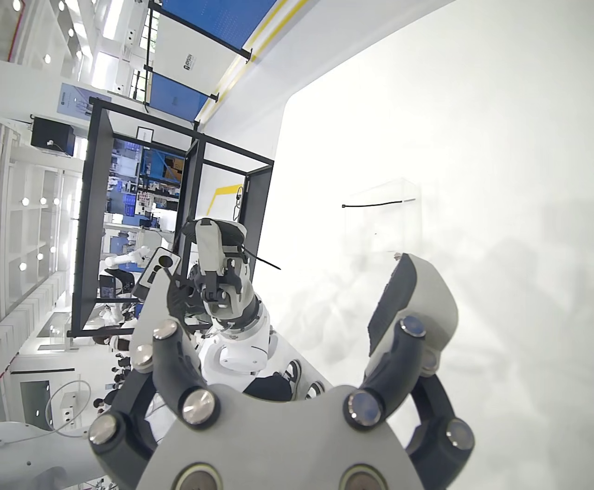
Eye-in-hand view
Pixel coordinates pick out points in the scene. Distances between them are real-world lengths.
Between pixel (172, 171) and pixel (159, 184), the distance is 0.33 m.
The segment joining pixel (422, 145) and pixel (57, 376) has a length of 5.34 m.
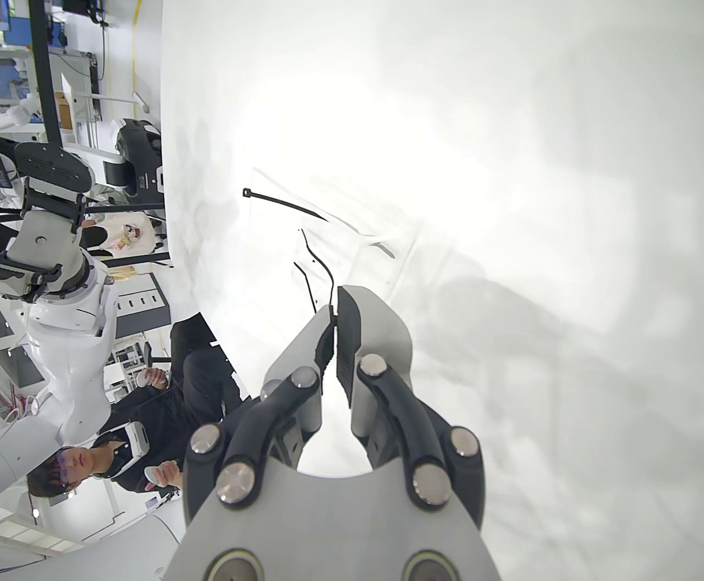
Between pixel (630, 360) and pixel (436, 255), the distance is 0.09 m.
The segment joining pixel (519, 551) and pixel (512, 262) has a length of 0.17 m.
